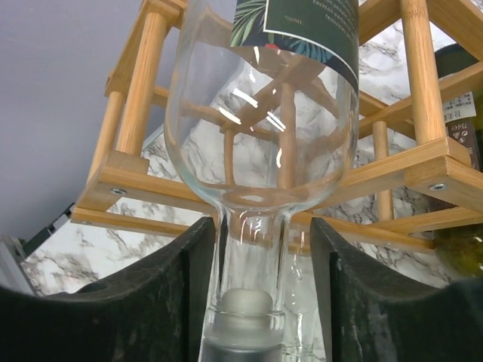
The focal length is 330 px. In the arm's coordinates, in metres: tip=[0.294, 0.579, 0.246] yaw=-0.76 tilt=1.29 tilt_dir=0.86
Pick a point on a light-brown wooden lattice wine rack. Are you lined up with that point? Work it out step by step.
Light-brown wooden lattice wine rack: pixel (430, 165)
Where the gripper would land if lowered vertically: (264, 224)
Offset right in the image ≈ 0.073 m
Offset up in the image ≈ 0.018 m
Image right, in the arm's axes = (cos(yaw), sin(yaw)) = (cos(-0.76), sin(-0.76)) = (0.725, -0.689)
Image up, in the arm's axes = (-sin(yaw), cos(yaw)) = (0.689, 0.725)
Move = offset right · image right + offset up · image up = 0.073 · (0.725, -0.689) + 0.018 · (0.689, 0.725) = (0.065, -0.037) m
New position = tip + move = (0.294, 0.579) + (0.065, -0.037) = (0.359, 0.542) m
Distance to move = √(0.065² + (-0.037)²) = 0.075 m
Lined up (within 0.02 m)? 0.075 ≥ 0.02, so no
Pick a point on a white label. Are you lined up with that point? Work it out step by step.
White label: pixel (459, 108)
Where the gripper would land if lowered vertically: (264, 224)
Offset right in the image ≈ 0.143 m
Offset up in the image ≈ 0.122 m
Image right, in the arm's axes = (cos(yaw), sin(yaw)) = (cos(-0.76), sin(-0.76)) = (0.725, -0.689)
Image up, in the arm's axes = (-sin(yaw), cos(yaw)) = (0.689, 0.725)
Move = offset right · image right + offset up · image up = 0.143 · (0.725, -0.689) + 0.122 · (0.689, 0.725) = (0.188, -0.010) m
New position = tip + move = (0.294, 0.579) + (0.188, -0.010) = (0.482, 0.569) m
Distance to move = √(0.188² + (-0.010)²) = 0.188 m
Lined up (within 0.02 m)? 0.188 ≥ 0.02, so no
